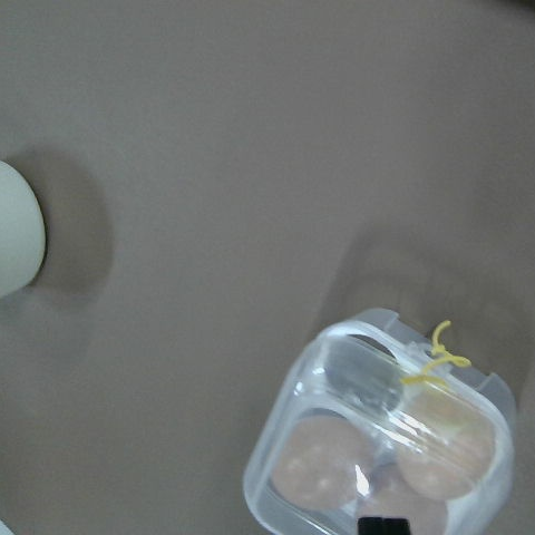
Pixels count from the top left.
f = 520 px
width of the egg located at [323, 463]? [centimeters] -> 4.4
Report the depth value at the egg located at [323, 463]. [centimeters] -> 23.6
